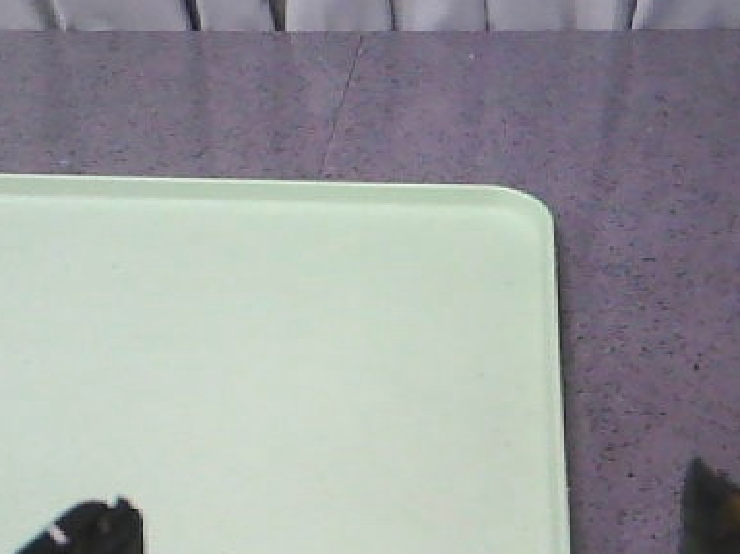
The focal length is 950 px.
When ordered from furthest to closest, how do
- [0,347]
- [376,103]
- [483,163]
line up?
[376,103] > [483,163] > [0,347]

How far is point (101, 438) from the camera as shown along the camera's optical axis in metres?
0.376

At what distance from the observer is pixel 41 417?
38.6 cm

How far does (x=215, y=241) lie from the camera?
1.576 feet

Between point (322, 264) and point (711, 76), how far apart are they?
1.007 ft

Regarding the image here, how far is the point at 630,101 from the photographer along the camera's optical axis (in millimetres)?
588

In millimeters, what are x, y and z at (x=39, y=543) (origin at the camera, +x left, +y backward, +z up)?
(34, -100, -28)

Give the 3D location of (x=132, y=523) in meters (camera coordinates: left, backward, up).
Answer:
(0.028, -0.112, -0.029)

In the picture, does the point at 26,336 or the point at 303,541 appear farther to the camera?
the point at 26,336

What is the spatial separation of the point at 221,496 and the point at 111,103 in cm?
34.9

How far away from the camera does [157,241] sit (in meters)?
0.482

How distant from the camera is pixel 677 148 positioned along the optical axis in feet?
1.772

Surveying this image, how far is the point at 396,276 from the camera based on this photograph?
0.452 metres

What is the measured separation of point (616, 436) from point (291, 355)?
0.139 metres

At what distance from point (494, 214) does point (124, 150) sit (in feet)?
0.745

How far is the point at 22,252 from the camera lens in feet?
1.565

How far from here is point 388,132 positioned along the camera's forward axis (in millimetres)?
574

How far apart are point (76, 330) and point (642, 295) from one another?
25.6 centimetres

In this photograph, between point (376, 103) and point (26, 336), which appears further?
point (376, 103)

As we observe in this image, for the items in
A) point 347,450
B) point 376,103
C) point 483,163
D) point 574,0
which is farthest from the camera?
point 574,0

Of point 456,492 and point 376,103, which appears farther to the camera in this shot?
point 376,103

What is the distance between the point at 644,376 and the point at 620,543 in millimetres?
87

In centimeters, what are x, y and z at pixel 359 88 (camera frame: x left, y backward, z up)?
(0.7, -62.5, 12.3)
